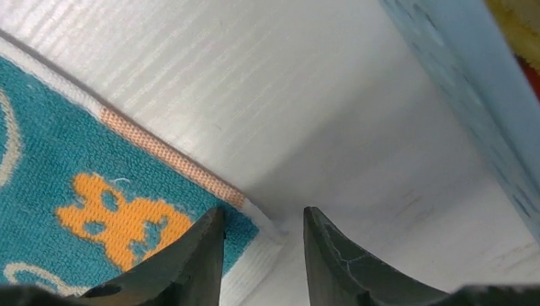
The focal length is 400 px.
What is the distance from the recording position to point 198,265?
9.2cm

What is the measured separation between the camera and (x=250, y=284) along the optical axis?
166 millimetres

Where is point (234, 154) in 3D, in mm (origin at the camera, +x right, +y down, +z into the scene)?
(-13, 1, 144)

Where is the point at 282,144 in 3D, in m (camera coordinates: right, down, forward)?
(0.004, -0.003, 0.143)

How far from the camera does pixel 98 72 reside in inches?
5.28

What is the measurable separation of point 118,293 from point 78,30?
0.310 ft

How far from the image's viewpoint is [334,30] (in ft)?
0.419

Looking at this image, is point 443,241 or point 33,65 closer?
point 33,65

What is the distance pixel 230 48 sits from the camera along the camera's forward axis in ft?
0.428

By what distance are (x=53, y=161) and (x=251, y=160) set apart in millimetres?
72

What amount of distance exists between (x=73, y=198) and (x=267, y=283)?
0.085m

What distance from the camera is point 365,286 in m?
0.075

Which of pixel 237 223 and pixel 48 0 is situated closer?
pixel 48 0

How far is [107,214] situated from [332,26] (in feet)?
0.354

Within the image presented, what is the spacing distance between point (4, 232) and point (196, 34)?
111 millimetres

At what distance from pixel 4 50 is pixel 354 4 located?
0.114 metres

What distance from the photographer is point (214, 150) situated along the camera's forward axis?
0.144 meters

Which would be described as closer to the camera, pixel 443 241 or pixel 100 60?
pixel 100 60

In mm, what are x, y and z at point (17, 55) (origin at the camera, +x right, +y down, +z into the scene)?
(-83, -32, 131)

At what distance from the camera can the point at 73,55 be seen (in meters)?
0.132

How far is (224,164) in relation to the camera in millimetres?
146
